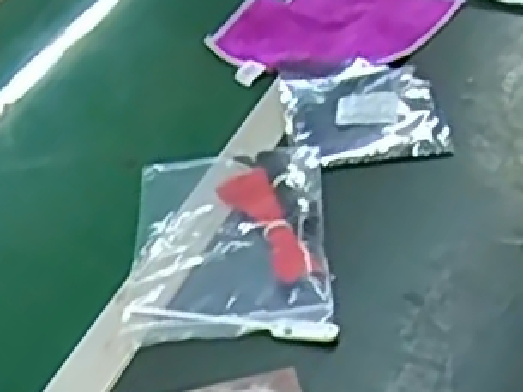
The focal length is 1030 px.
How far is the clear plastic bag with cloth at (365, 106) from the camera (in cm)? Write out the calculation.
Edges: (285, 132), (443, 115)
Actual span ~ 13.1 cm
Span in pixels = sqrt((443 - 285)**2 + (132 - 115)**2) = 159 px
Distance from the camera = focal length * actual span / span in pixels = 1030 * 13.1 / 159 = 84.9 cm
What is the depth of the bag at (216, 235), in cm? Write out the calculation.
Edges: (121, 288), (332, 288)
Actual span ~ 15.1 cm
Span in pixels = 332 - 121 = 211 px
Distance from the camera = focal length * actual span / span in pixels = 1030 * 15.1 / 211 = 73.7 cm
